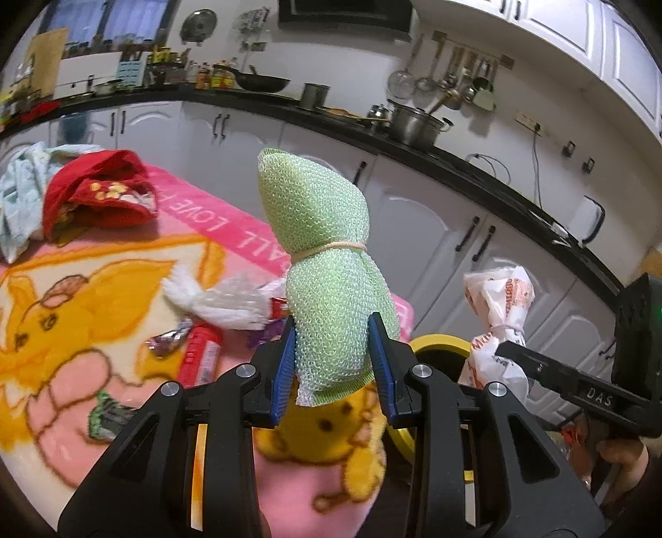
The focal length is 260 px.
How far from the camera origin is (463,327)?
2.640ft

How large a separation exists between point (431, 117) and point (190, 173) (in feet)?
4.30

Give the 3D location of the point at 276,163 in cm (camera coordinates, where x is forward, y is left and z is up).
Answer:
(11.2, 2.6, 4.7)

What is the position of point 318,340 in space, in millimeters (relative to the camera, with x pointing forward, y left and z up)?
(98, 5, -31)

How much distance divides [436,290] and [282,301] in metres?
0.67

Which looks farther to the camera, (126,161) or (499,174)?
(499,174)

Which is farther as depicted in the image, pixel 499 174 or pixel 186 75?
pixel 186 75

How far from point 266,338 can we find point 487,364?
0.20 meters

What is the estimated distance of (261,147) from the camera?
956 millimetres

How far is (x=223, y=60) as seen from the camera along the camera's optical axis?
1447 mm

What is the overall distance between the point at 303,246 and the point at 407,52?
4.663 ft

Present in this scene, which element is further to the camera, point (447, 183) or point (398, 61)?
point (398, 61)

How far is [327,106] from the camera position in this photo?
1270 millimetres

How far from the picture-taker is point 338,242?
0.12m

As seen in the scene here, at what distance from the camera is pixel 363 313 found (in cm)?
10.8

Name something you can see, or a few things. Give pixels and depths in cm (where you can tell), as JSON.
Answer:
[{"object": "red packet", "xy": [203, 355], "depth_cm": 19.5}, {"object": "pink blanket", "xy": [83, 314]}, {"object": "crumpled white wrapper", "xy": [223, 299], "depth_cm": 21.0}, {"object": "green mesh cloth", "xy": [326, 265]}, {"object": "red cloth", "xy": [99, 194]}, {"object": "white packet", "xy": [499, 326], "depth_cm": 16.8}]

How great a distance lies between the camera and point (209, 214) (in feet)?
1.40

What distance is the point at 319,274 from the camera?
4.33 inches
